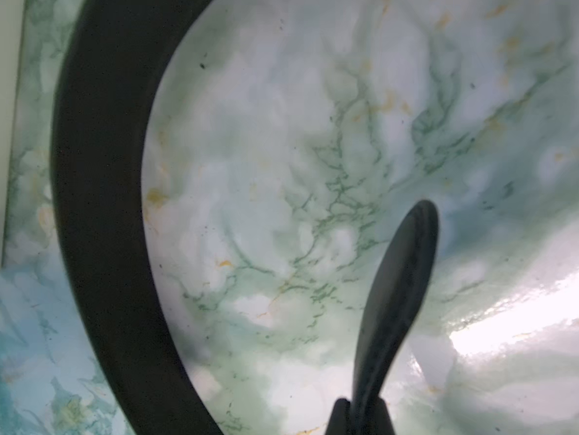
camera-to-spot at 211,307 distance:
167 mm
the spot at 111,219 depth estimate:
171 mm
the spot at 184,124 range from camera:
140 mm
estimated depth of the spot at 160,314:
189 mm
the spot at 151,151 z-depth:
154 mm
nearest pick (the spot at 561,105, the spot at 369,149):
The spot at 561,105
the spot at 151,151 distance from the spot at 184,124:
23 mm
